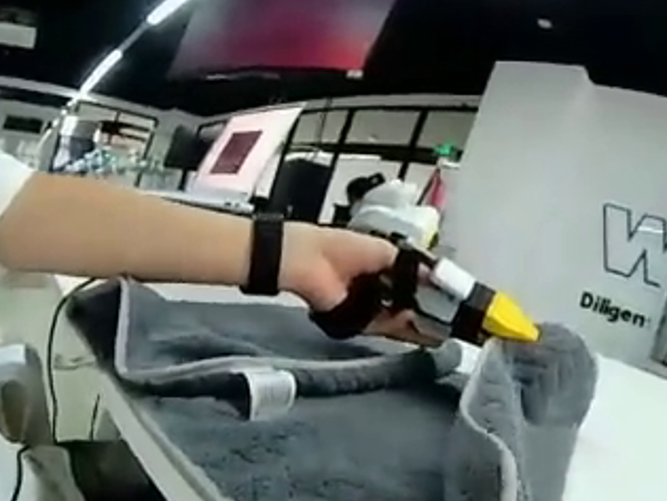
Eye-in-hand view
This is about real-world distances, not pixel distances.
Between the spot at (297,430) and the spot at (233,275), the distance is 15.7 centimeters.
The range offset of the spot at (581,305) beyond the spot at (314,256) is 220.1 centimeters.
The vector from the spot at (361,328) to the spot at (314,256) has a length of 7.3 centimeters.
